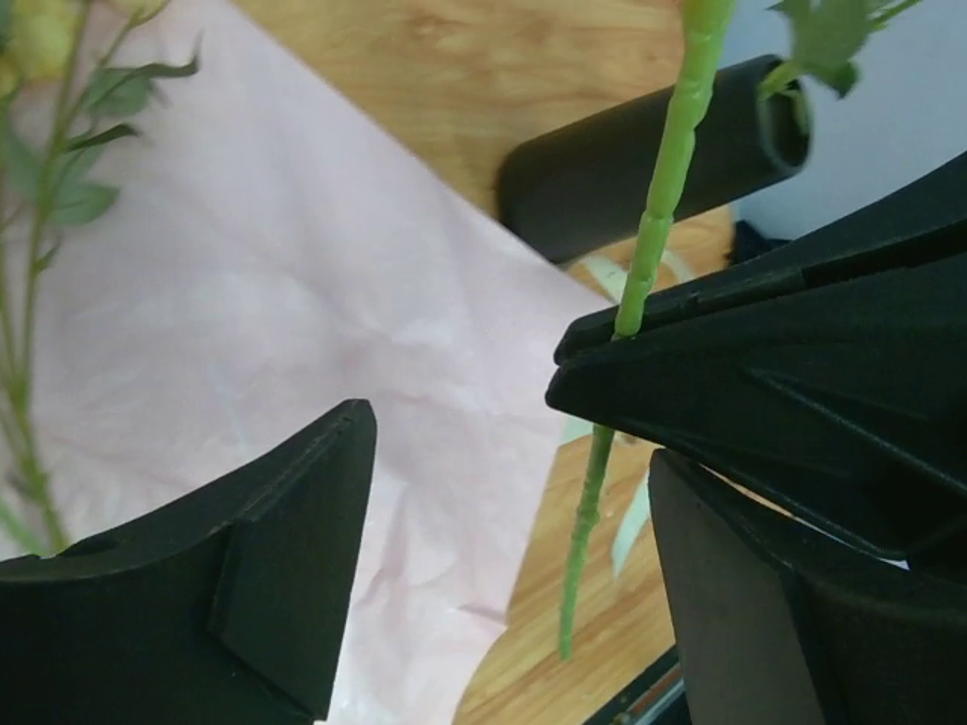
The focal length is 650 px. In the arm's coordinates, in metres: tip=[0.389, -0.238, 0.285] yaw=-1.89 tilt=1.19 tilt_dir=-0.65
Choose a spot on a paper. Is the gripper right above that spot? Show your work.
Paper: pixel (289, 283)
Spot straight below the gripper: (198, 471)
Error right in the picture ≈ 0.040 m
Error up in the picture ≈ 0.113 m
Picture right, in the arm's axes = (cos(yaw), sin(yaw)) = (cos(-1.89), sin(-1.89)) = (-0.314, -0.949)
Picture up, in the arm's axes = (-sin(yaw), cos(yaw)) = (0.949, -0.314)
Move = error right × picture right + error up × picture up = 0.040 × (-0.314, -0.949) + 0.113 × (0.949, -0.314) = (0.095, -0.073) m
Target = tip + move = (0.389, -0.238) + (0.095, -0.073) = (0.484, -0.311) m
Length of the move = √(0.095² + (-0.073)²) = 0.120 m
Lined up (within 0.02 m)? 0.120 ≥ 0.02, so no
